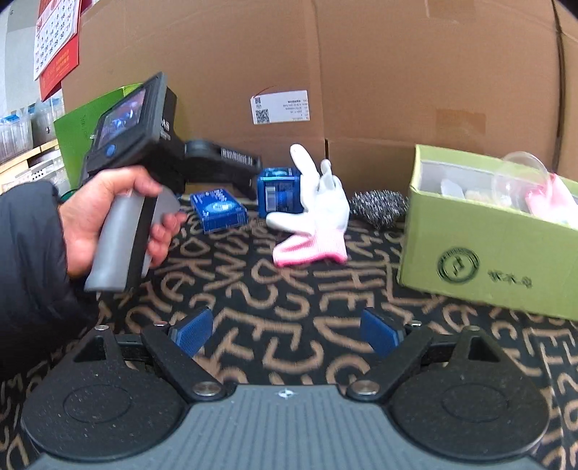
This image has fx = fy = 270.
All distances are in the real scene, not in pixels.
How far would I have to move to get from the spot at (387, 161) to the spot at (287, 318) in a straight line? approx. 240 mm
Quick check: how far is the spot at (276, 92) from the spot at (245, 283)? approx. 249 mm
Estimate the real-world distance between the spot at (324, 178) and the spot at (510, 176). approx. 241 mm
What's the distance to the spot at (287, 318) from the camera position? approx. 200 mm
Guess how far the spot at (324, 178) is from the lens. approx. 315 mm
